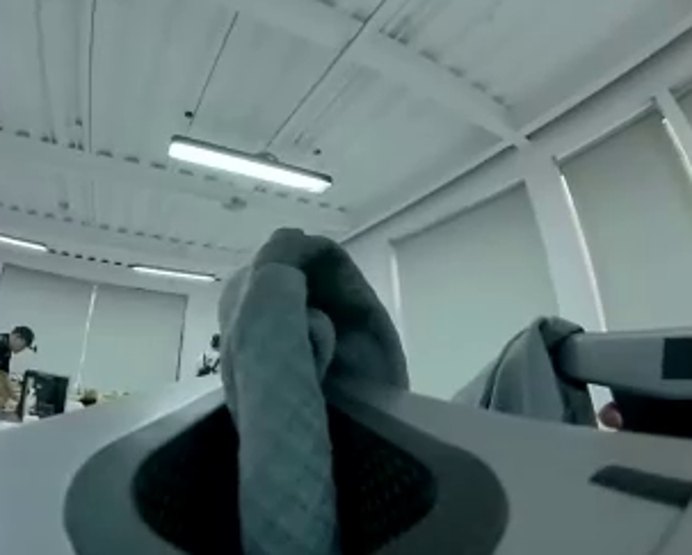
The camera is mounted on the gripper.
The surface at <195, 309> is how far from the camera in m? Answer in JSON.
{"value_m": 4.36}
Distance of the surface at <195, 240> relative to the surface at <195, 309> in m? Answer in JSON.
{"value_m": 0.93}
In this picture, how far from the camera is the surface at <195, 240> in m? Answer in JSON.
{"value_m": 4.29}
